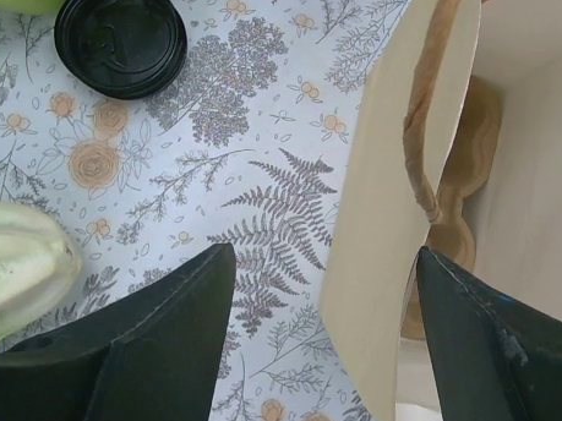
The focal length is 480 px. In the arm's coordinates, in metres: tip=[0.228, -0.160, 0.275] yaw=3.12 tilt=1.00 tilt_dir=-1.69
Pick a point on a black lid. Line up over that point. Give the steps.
Black lid: at (120, 34)
Spot straight below the gripper: (285, 255)
Offset right in the picture ≈ -0.133 m
Offset up in the picture ≈ 0.170 m
Picture right, in the arm's axes = (cos(yaw), sin(yaw)) = (cos(3.12), sin(3.12)) = (-1.000, 0.022)
Picture up, in the arm's axes = (-sin(yaw), cos(yaw)) = (-0.022, -1.000)
Move = offset right * picture right + offset up * picture up = -0.133 * (-1.000, 0.022) + 0.170 * (-0.022, -1.000) = (0.129, -0.173) m
New position = tip + move = (0.228, -0.160) + (0.129, -0.173) = (0.357, -0.333) m
Distance to move = sqrt(0.129^2 + (-0.173)^2) = 0.216 m
Already lined up (within 0.02 m)? 0.216 >= 0.02, so no
